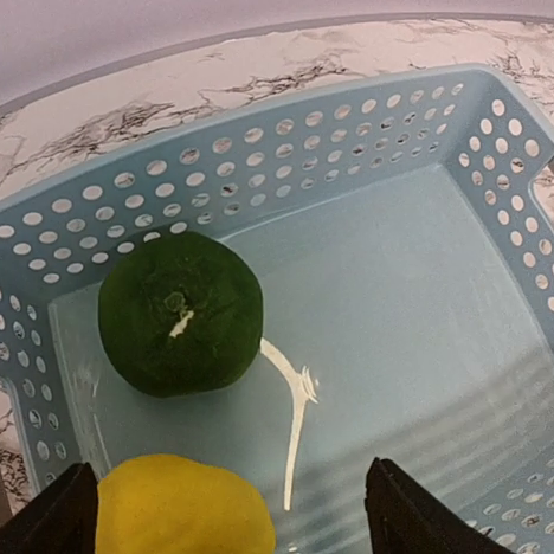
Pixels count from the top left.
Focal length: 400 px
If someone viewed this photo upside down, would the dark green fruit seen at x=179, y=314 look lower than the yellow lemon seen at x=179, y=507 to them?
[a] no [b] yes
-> b
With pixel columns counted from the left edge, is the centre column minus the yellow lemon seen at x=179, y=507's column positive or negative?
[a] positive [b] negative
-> a
